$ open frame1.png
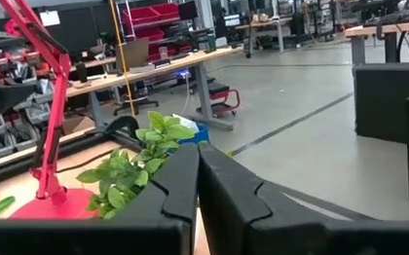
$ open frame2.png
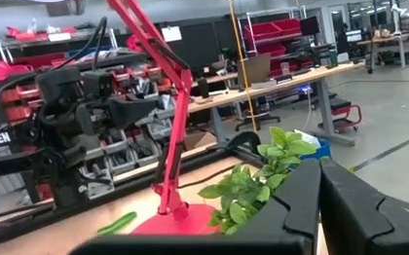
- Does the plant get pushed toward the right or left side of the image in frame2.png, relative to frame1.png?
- right
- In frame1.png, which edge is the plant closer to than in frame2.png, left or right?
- left
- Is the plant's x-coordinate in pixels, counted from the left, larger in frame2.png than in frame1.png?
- yes
